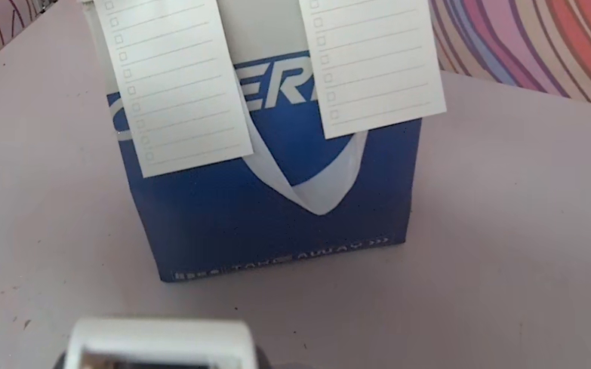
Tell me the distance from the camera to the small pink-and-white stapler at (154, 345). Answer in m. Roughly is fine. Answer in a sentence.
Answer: The distance between the lens and the small pink-and-white stapler at (154, 345) is 0.07 m.
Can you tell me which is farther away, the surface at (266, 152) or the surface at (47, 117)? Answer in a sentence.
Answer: Depth comparison of the surface at (266, 152) and the surface at (47, 117): the farther is the surface at (47, 117).
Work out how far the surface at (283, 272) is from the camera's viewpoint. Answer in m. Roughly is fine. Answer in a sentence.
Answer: Judging by eye, the surface at (283, 272) is 0.44 m from the camera.
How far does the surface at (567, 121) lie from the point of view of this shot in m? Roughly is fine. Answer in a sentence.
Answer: The z-distance from the camera to the surface at (567, 121) is 0.54 m.
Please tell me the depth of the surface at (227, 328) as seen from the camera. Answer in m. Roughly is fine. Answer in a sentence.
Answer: The camera is separated from the surface at (227, 328) by 0.08 m.
